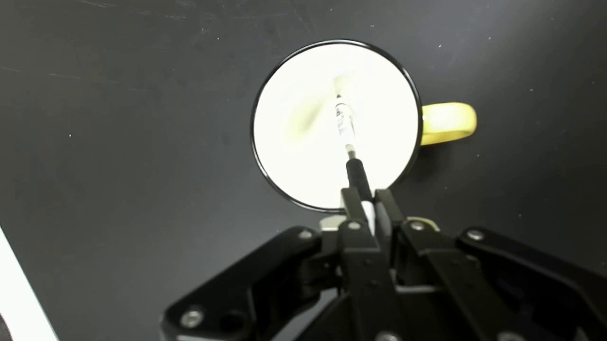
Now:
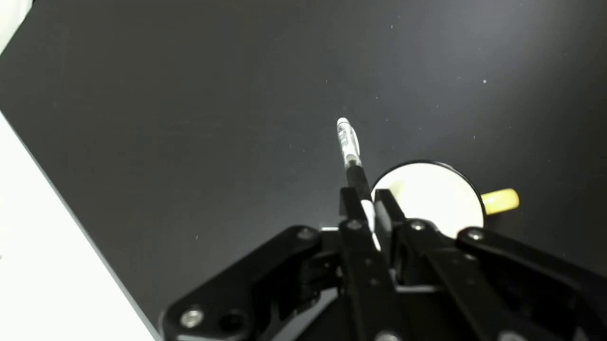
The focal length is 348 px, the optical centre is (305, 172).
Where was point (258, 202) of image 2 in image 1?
[150, 101]
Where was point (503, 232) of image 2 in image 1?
[449, 179]
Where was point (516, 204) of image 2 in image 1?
[471, 126]
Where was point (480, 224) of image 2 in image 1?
[409, 145]
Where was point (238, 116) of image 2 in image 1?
out of view
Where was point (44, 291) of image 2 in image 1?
out of view
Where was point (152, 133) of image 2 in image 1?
out of view
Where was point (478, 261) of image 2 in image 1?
on the gripper
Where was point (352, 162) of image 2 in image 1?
moved
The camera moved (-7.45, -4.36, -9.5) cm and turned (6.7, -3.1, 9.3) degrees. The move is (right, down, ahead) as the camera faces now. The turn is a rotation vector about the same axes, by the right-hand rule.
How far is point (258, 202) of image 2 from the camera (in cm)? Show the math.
In image 1: (150, 101)
Lens distortion: small
Corrected for the turn = (150, 101) rotated by (-6.7, 3.1, -9.3) degrees = (168, 167)
Disparity in x = 168 - 258 = -90 px
Pixels from centre = 168 - 305 = -137 px
Depth = (focal length * move right - pixels from centre * move ahead) / disparity = (348 * (-7.45) - (-137) * (-9.5)) / (-90) = (-2592.6 - 1301.5) / (-90) = -3894.1 / (-90) = 43.3 cm
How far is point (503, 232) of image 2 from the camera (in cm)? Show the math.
In image 1: (449, 179)
Lens distortion: small
Corrected for the turn = (449, 179) rotated by (-6.7, 3.1, -9.3) degrees = (475, 195)
Disparity in y = 195 - 232 = -37 px
Pixels from centre = 195 - 172 = 23 px
Depth = (focal length * move down - pixels from centre * move ahead) / disparity = (348 * (-4.36) - 23 * (-9.5)) / (-37) = (-1517.28 - (-218.5)) / (-37) = -1298.78 / (-37) = 35.1 cm
